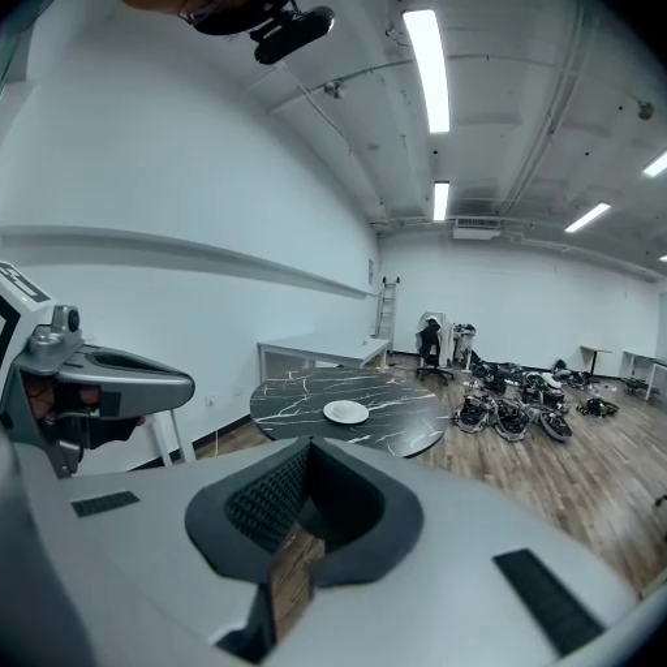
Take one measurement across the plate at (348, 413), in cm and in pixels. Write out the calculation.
Actual span ≈ 15.5 cm
Edges: (323, 412), (368, 412)
Apparent span = 368 - 323 = 45 px
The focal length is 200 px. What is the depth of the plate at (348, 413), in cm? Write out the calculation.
Distance from the camera = focal length · actual span / apparent span = 200 · 15.5 / 45 = 68.9 cm
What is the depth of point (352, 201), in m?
3.12
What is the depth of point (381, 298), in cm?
478.6
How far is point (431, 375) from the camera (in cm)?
305.1
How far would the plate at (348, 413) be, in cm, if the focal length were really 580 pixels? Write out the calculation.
Distance from the camera = focal length · actual span / apparent span = 580 · 15.5 / 45 = 199.8 cm
